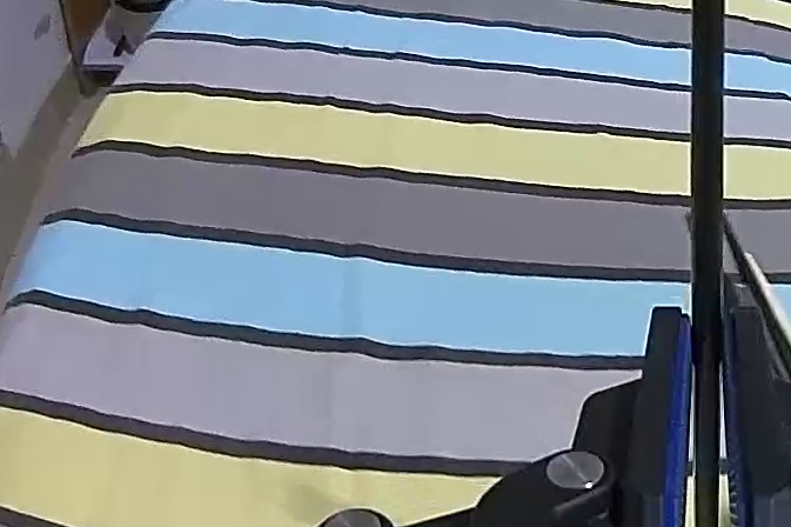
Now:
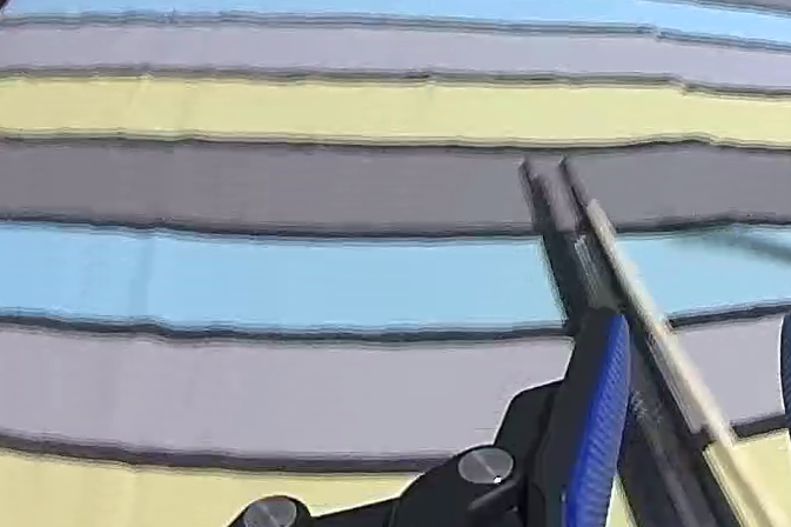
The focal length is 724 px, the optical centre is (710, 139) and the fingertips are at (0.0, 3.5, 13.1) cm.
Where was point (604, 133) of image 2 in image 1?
[754, 191]
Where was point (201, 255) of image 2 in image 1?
[406, 280]
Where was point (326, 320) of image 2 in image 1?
[529, 346]
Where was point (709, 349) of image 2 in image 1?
out of view
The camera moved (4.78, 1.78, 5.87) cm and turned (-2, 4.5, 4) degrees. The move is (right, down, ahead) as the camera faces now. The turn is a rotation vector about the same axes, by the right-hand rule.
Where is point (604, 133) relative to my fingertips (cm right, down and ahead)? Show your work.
Match in image 1: (754, 191)
Lens distortion: small
With the camera's turn undone = (754, 191) rotated by (2, -4.5, -4) degrees = (700, 164)
Shift in x = 700 − 604 = 96 px
Pixels from centre = 700 − 710 = -10 px
Depth = (focal length × move right − pixels from centre × move ahead) ÷ shift = (724 × 4.78 − (-10) × 5.87) ÷ 96 = (3460.72 − (-58.7)) ÷ 96 = 3519.42 ÷ 96 = 36.7 cm
Right of the camera = (x − centre x) × depth ÷ focal length = (604 − 710) × 36.7 ÷ 724 = -5.4 cm
Down from the camera = (y − centre y) × depth ÷ focal length = (133 − 139) × 36.7 ÷ 724 = -0.3 cm
Offset = (right, down, depth) − fingertips = (-5.4, -0.3, 36.7) − (0.0, 3.5, 13.1) = (-5.4, -3.8, 23.6) cm
Between the fingers? no
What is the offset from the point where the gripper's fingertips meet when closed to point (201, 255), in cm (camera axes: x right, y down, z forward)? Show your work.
Match in image 1: (406, 280)
Lens distortion: too large to triangulate
Depth ≈ 23.6 cm
Right of the camera ≈ -20.5 cm
Down from the camera ≈ 4.7 cm
Offset = (right, down, depth) − fingertips = (-20.5, 4.7, 23.6) − (0.0, 3.5, 13.1) = (-20.5, 1.2, 10.5) cm
Between the fingers? no
